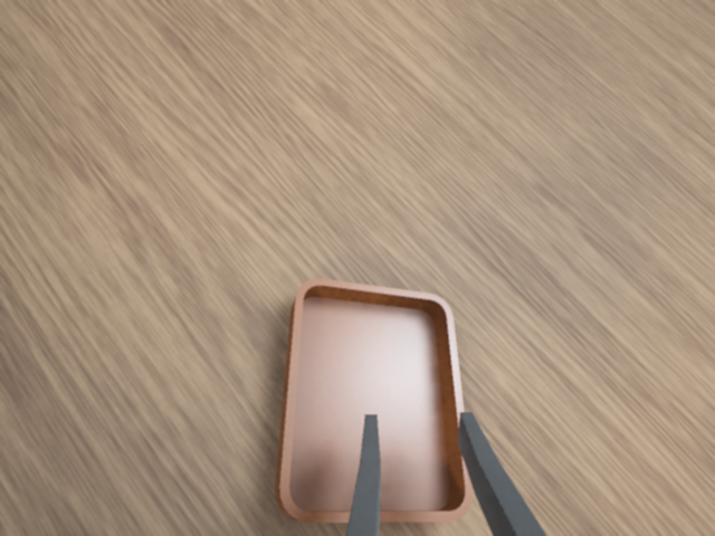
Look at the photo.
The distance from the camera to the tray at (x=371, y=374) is 184 mm.
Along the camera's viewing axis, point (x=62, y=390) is 152 mm out.
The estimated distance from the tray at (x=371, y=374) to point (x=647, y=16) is 566 mm.
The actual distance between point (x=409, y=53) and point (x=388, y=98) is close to 61 mm.
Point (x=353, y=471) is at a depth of 163 mm.
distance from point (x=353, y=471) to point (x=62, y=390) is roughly 112 mm
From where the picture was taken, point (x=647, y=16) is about 488 mm away.
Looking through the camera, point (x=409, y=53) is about 315 mm away.
